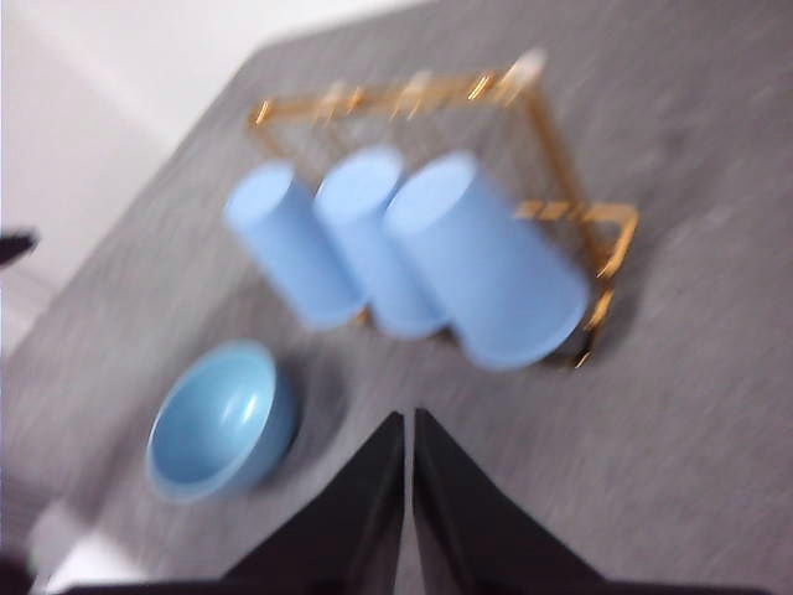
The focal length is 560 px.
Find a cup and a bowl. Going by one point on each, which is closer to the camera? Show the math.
Cup: pixel (511, 291), depth ~ 28.2 cm
Bowl: pixel (227, 418), depth ~ 47.1 cm
Comparison: 28.2 < 47.1
Answer: cup
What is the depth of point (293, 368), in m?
0.482
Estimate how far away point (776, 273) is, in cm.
30.6
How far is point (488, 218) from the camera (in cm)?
26.7
